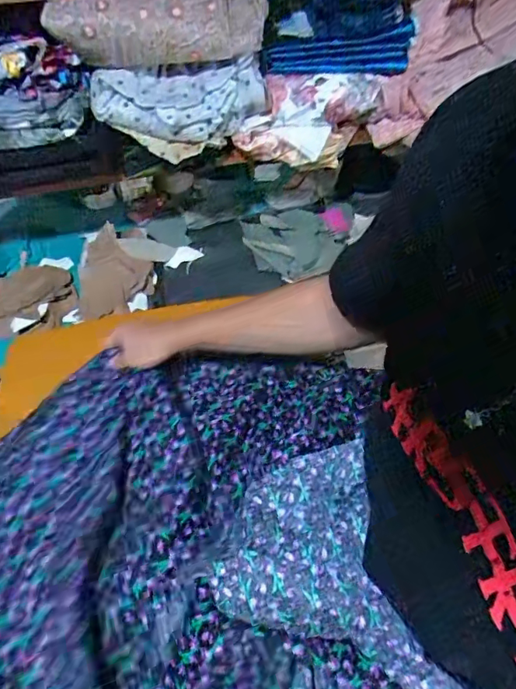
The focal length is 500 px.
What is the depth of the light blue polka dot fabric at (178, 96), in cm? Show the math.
Opposite edges: (92, 111), (266, 96)
Real span ≈ 21.5 cm
Apparent span = √((266 - 92)² + (111 - 96)²) = 175 px
Distance from the camera = focal length × real span / apparent span = 500 × 21.5 / 175 = 61.4 cm
